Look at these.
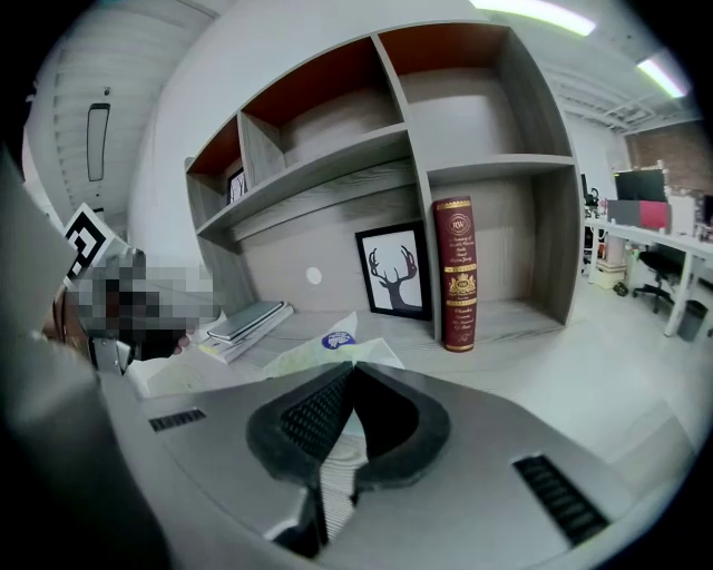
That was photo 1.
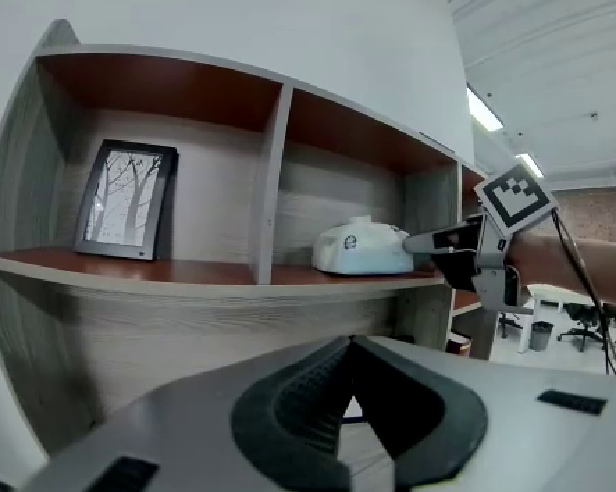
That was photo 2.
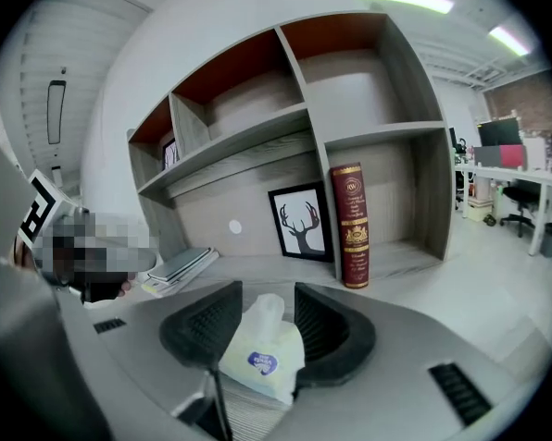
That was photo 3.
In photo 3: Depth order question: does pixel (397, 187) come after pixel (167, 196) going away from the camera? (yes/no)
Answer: no
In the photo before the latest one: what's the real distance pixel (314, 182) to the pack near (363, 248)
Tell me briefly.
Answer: I get 5.8 in.
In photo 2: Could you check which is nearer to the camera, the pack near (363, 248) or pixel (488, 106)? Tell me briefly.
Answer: The pack near (363, 248), I think.
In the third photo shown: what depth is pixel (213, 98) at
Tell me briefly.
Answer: Estimated at 13.1 in.
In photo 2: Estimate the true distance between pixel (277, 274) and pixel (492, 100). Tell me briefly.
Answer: Just about 117.4 in.
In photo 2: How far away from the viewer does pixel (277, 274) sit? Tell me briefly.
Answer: About 10.0 in from the camera.
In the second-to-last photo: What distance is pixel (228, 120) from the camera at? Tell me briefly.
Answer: 10.5 in or so.
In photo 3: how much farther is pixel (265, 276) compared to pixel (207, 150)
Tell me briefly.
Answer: 3.1 in, approximately.
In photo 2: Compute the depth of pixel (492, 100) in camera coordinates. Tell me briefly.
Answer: Close to 58.7 in.
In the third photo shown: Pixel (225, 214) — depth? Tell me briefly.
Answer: About 17.9 in from the camera.
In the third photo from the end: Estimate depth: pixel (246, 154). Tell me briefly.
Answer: Maybe 10.2 in.
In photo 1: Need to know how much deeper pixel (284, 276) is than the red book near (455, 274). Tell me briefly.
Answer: Close to 11.8 in.
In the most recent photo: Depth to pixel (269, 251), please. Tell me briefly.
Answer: Approximately 17.8 in.
